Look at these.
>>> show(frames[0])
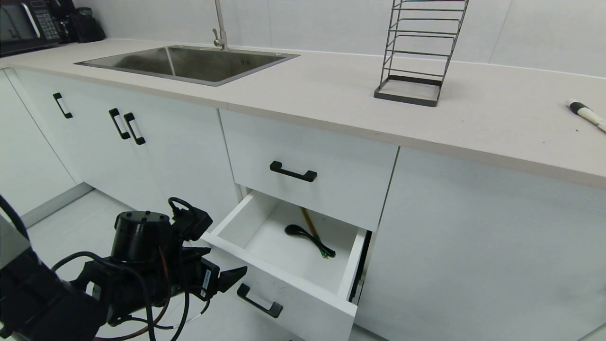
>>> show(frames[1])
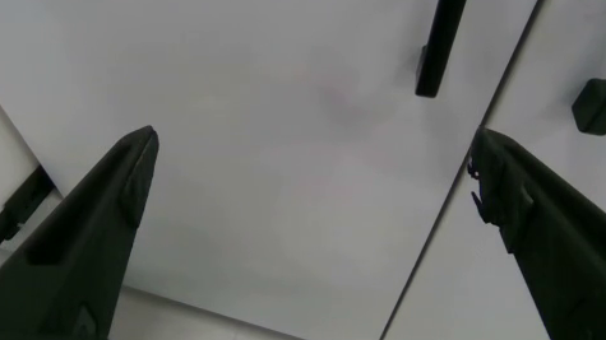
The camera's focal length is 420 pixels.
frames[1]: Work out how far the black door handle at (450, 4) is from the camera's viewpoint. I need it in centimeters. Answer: 18.2
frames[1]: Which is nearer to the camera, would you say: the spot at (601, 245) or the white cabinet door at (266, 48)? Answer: spot at (601, 245)
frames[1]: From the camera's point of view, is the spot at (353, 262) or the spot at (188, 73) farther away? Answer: spot at (353, 262)
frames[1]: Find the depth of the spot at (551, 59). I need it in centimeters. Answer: 20.7
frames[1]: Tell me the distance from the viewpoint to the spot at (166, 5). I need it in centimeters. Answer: 23.6
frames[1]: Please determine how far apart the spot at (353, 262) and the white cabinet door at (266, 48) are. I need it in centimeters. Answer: 23.0
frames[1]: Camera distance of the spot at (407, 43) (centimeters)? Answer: 21.9
